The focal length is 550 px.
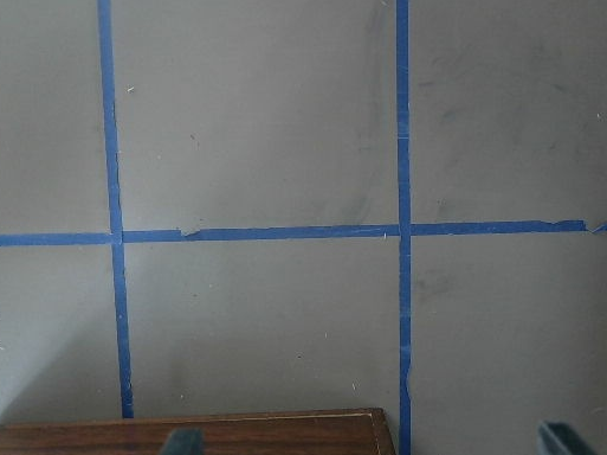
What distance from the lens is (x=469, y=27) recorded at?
0.442 m

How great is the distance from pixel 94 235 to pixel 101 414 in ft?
0.514

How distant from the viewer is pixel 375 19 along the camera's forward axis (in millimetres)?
444

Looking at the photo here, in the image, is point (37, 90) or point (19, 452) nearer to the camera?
point (19, 452)

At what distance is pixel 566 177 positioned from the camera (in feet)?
1.475

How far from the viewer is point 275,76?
45.2 centimetres

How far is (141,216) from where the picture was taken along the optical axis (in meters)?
0.466

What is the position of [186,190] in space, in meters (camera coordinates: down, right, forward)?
(-0.031, -0.097, 0.463)

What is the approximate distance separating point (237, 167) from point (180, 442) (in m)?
0.341

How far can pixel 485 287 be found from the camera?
460 millimetres

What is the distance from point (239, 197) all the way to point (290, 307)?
0.336 ft

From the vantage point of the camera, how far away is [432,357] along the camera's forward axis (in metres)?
0.467

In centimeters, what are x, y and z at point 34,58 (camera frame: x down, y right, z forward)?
(-13.7, -21.8, 45.8)

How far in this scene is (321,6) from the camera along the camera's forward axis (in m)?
0.445

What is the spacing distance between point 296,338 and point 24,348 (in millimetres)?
235

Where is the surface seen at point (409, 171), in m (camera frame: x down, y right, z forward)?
(-0.047, 0.088, 0.454)

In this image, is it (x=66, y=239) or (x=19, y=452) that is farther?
(x=66, y=239)

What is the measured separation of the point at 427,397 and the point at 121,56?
0.384 metres

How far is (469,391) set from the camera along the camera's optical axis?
469 mm

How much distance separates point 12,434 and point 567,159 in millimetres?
511
